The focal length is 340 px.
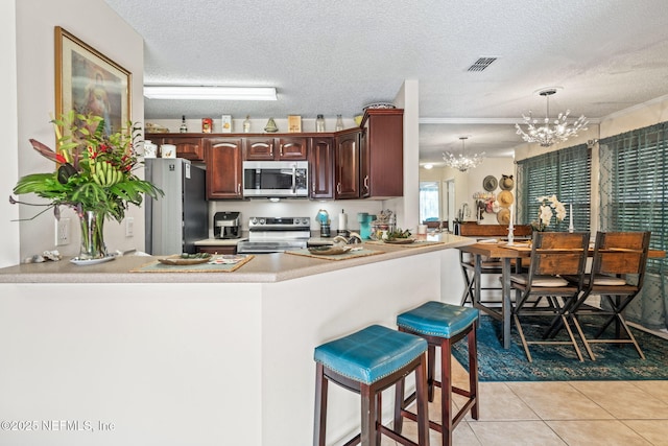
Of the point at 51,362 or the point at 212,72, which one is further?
the point at 212,72

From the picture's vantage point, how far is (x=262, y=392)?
4.49ft

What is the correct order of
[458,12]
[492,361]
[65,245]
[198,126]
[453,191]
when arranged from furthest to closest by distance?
[453,191] → [198,126] → [492,361] → [458,12] → [65,245]

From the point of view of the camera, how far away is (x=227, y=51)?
2646 millimetres

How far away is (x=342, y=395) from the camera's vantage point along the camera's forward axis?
1.75 metres

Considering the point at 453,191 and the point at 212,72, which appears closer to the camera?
the point at 212,72

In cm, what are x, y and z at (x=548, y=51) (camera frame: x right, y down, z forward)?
(170, -136, 267)

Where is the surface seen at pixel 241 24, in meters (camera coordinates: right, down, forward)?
(-0.62, -1.34, 2.28)

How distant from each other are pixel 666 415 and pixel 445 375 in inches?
63.0

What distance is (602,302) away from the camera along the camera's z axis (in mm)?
3994

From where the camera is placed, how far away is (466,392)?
1.95 m

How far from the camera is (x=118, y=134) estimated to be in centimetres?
150

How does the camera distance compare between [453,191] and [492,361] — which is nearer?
[492,361]

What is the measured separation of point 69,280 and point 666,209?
5.03m

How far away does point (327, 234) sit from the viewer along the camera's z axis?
4.39 meters

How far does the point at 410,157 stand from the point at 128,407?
9.45 ft

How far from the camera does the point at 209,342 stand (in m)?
1.36

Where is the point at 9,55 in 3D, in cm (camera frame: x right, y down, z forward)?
(-139, -72, 145)

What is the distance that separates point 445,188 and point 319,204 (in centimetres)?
567

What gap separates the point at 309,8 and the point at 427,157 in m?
5.91

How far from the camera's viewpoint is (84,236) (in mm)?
1476

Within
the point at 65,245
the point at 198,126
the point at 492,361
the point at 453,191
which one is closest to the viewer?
the point at 65,245

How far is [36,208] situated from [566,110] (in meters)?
5.21
